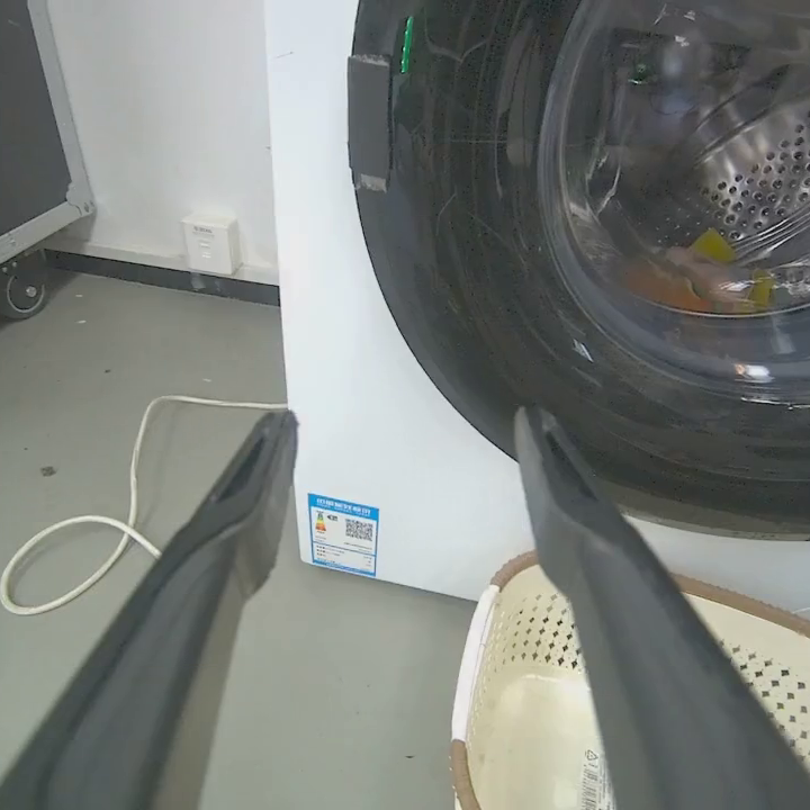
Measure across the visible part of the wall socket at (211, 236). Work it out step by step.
Actual span ≈ 10.8 cm
Edges: (210, 215), (213, 274)
Span in the image = √((213 − 210)² + (274 − 215)²) = 59 px
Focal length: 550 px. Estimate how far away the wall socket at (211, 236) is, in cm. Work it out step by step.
Depth = focal length × actual span ÷ span in the image = 550 × 10.8 ÷ 59 = 100.7 cm
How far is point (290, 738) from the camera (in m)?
0.479
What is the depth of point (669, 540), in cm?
45.1
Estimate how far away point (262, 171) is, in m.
0.914
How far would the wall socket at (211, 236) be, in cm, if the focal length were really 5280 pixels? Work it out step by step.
Depth = focal length × actual span ÷ span in the image = 5280 × 10.8 ÷ 59 = 966.5 cm
